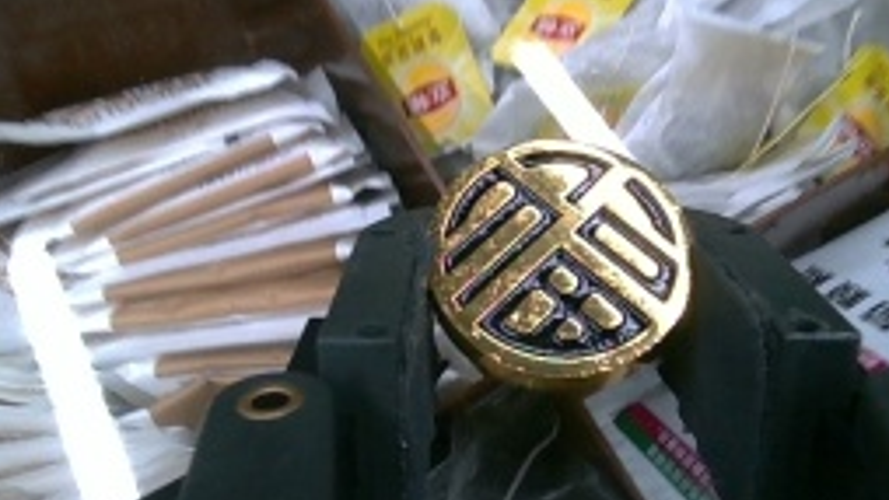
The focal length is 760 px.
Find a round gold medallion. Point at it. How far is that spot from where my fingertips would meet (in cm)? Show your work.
Where the fingertips would meet: at (545, 257), depth ≈ 11.2 cm
Round gold medallion: at (561, 274), depth ≈ 9.2 cm
Forward = object depth - fingertip depth = 9.2 - 11.2 = -2.0 cm
Right of the fingertips ≈ 0.0 cm
Down from the fingertips ≈ 0.1 cm
Total distance = sqrt(forward^2 + right^2 + down^2) = sqrt((-2.0)^2 + 0.0^2 + 0.1^2) = 2.0 cm
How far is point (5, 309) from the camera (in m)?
0.142
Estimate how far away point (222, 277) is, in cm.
14.0
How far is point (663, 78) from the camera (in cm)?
15.3
